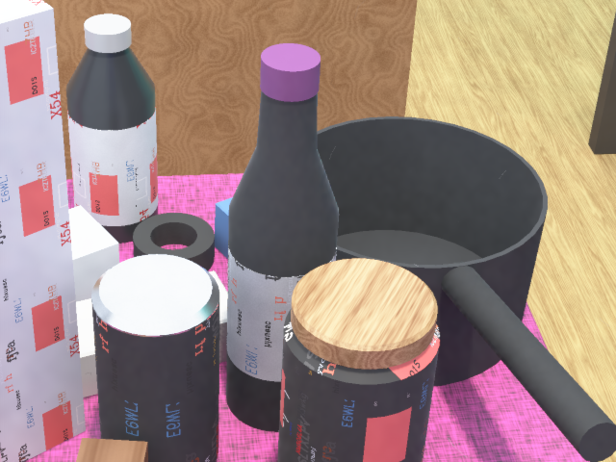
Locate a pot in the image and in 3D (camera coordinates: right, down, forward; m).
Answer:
(449, 218), at (0.100, -0.008, 0.886)

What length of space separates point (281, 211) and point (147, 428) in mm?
134

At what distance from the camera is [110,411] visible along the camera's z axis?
0.667 m

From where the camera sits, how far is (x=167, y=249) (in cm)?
84.7

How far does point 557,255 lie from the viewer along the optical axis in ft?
7.586

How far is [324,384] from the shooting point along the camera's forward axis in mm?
601

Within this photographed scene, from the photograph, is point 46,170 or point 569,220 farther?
point 569,220

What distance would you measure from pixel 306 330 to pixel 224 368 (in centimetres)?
19.5

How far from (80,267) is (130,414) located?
158mm

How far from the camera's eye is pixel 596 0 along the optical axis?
10.574 ft

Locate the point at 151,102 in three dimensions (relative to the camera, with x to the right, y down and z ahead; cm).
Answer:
(-10.4, -8.6, 83.9)

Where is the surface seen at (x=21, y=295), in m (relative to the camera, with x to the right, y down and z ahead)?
(-0.147, 0.033, 0.647)

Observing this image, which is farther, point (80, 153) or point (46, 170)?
point (80, 153)

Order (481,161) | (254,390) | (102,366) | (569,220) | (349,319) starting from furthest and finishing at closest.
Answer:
(569,220), (481,161), (254,390), (102,366), (349,319)

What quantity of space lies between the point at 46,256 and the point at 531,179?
0.325 metres

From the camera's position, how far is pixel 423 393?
2.029ft

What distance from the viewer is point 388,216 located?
2.943ft

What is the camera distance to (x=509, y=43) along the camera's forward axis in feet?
9.844
